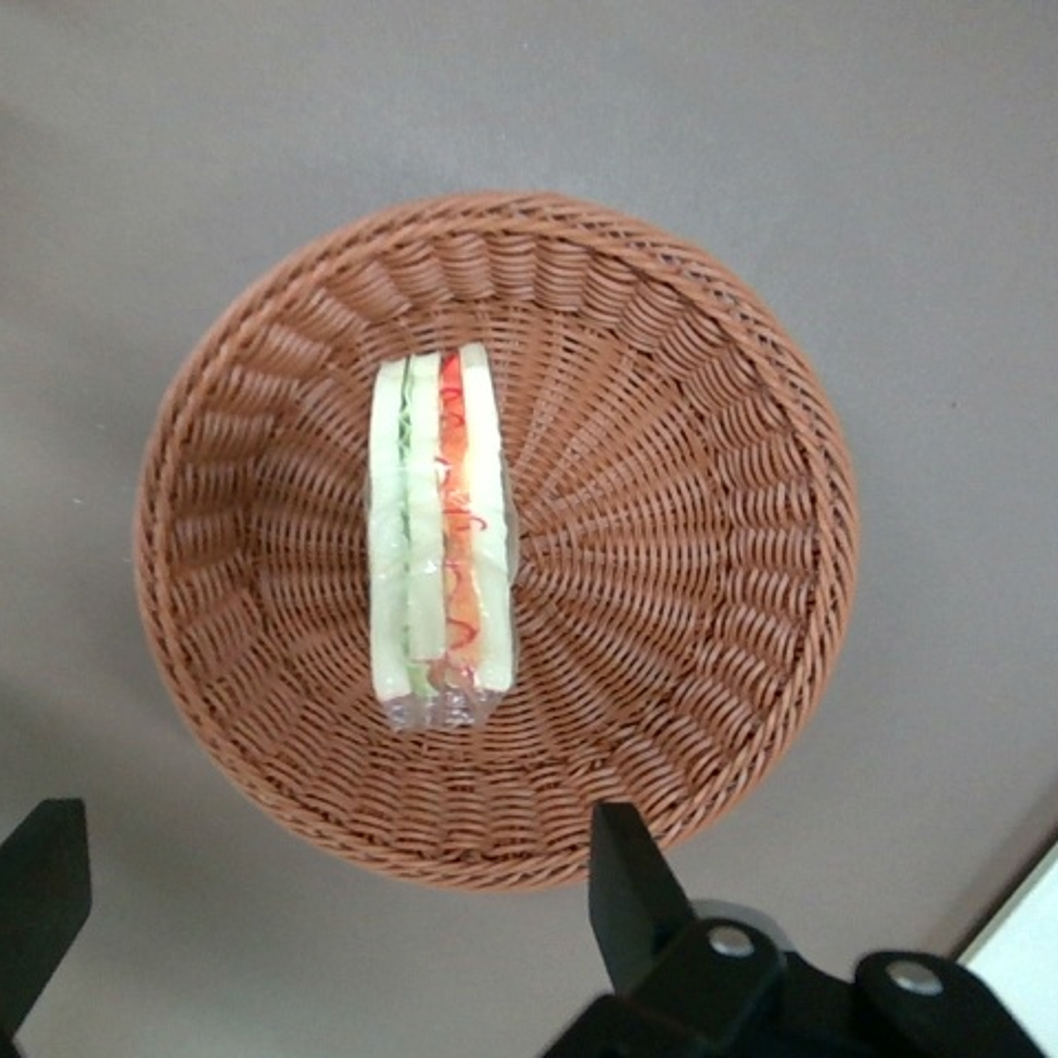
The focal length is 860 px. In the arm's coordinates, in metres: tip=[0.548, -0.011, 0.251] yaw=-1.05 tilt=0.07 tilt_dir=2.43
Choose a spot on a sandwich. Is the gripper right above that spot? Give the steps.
Sandwich: at (446, 552)
Spot straight below the gripper: (397, 624)
Gap right in the image ≈ 0.016 m
Gap up in the image ≈ 0.021 m
Image right, in the arm's axes = (cos(yaw), sin(yaw)) = (cos(-1.05), sin(-1.05)) = (0.498, -0.867)
Image up, in the arm's axes = (-sin(yaw), cos(yaw)) = (0.867, 0.498)
Move = gap right · image right + gap up · image up = 0.016 · (0.498, -0.867) + 0.021 · (0.867, 0.498) = (0.026, -0.003) m
New position = tip + move = (0.548, -0.011) + (0.026, -0.003) = (0.574, -0.014) m
Distance to move = √(0.026² + (-0.003)²) = 0.026 m
Lined up (within 0.02 m)? 0.026 ≥ 0.02, so no
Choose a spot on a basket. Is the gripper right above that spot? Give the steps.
Basket: at (691, 552)
Spot straight below the gripper: (397, 624)
Gap right in the image ≈ 0.123 m
Gap up in the image ≈ 0.003 m
Image right, in the arm's axes = (cos(yaw), sin(yaw)) = (cos(-1.05), sin(-1.05)) = (0.498, -0.867)
Image up, in the arm's axes = (-sin(yaw), cos(yaw)) = (0.867, 0.498)
Move = gap right · image right + gap up · image up = 0.123 · (0.498, -0.867) + 0.003 · (0.867, 0.498) = (0.064, -0.105) m
New position = tip + move = (0.548, -0.011) + (0.064, -0.105) = (0.612, -0.116) m
Distance to move = √(0.064² + (-0.105)²) = 0.123 m
Lined up (within 0.02 m)? 0.123 ≥ 0.02, so no
